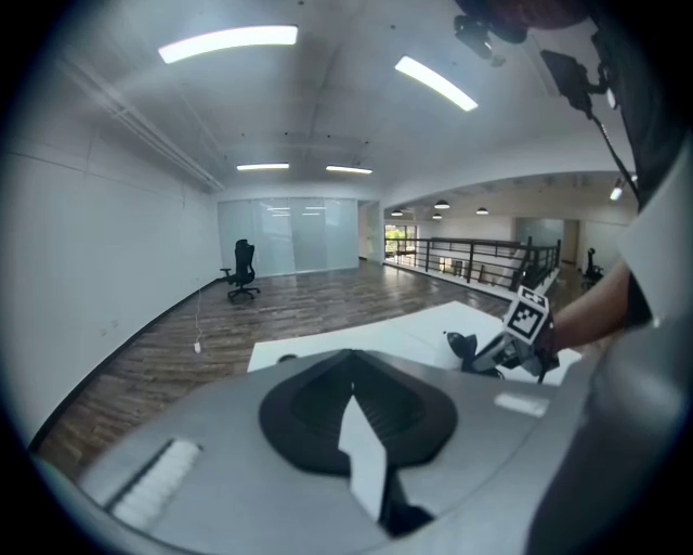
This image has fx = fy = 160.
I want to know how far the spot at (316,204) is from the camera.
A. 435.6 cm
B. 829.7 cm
A.
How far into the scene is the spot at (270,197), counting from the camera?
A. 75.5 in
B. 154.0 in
B.
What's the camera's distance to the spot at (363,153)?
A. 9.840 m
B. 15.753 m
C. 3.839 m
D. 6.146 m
C.
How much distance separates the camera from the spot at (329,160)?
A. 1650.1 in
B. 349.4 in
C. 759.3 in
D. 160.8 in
D.
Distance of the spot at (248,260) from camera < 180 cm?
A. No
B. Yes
A.
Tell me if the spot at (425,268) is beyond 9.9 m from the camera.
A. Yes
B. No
B.
